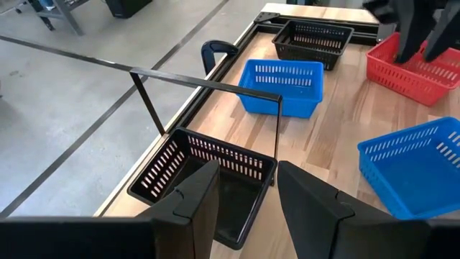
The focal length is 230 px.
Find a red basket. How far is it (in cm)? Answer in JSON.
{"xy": [422, 80], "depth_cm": 40.1}
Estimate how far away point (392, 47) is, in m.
0.50
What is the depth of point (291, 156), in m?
0.40
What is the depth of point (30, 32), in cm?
306.3
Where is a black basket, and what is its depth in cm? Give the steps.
Location: (312, 42)
Opposite edges: (272, 40), (344, 49)
Size in the image = √((344 - 272)² + (49 - 40)²) = 73 px
Real size ≈ 17.9 cm
Depth = focal length × real size / size in the image = 230 × 17.9 / 73 = 56.4 cm
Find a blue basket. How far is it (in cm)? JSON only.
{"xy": [288, 78], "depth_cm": 49.7}
